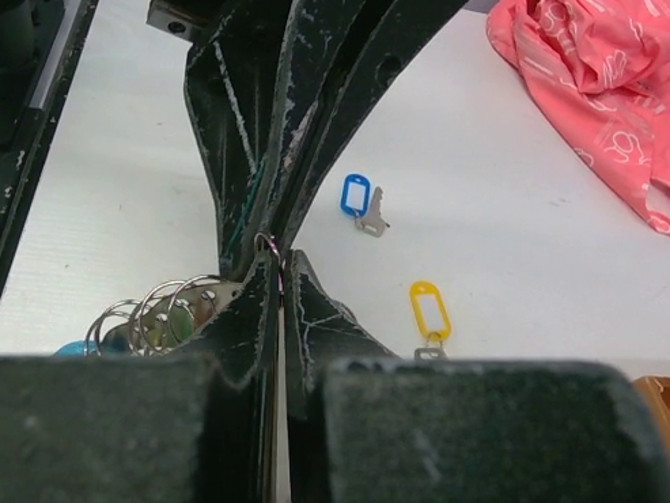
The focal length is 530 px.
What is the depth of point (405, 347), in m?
0.36
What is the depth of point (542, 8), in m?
0.59
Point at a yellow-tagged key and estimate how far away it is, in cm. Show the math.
Position in the image: (428, 303)
Edge pixels: (420, 282), (440, 341)
Size in pixels = sqrt((440 - 420)**2 + (341 - 282)**2) = 62 px
Real size ~ 4.6 cm
Distance = focal length * real size / size in pixels = 530 * 4.6 / 62 = 39.3 cm
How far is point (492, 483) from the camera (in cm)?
2.9
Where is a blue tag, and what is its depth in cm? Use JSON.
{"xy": [355, 191], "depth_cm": 44.1}
